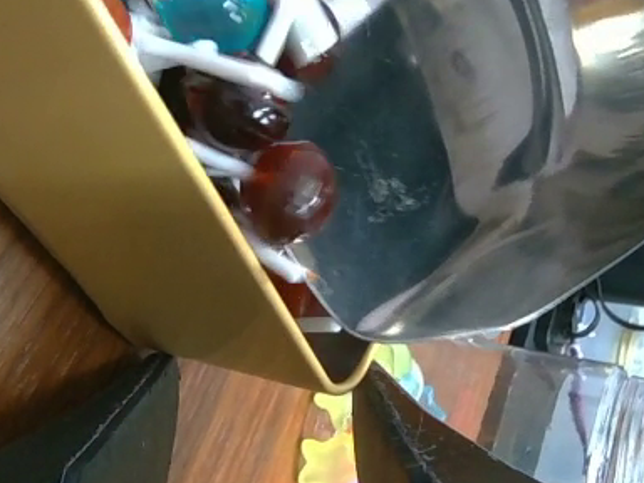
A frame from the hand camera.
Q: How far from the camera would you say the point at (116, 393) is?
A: Approximately 0.112 m.
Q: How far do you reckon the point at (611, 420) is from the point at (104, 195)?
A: Approximately 0.153 m.
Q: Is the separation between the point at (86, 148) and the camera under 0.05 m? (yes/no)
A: No.
